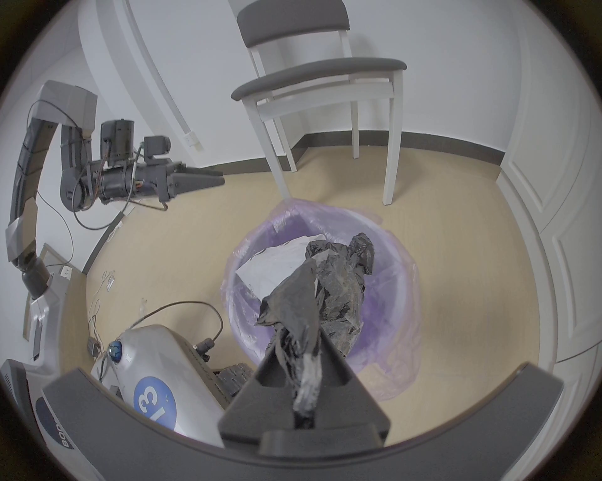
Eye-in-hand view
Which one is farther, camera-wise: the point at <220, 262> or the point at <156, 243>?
The point at <156, 243>.
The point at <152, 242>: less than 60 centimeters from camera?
No.
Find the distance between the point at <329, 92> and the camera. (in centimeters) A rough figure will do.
27 centimeters.
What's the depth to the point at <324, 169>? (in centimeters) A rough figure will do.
76 centimeters.
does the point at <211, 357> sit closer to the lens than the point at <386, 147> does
Yes.
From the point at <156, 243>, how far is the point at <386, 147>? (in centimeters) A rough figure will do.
147 centimeters.
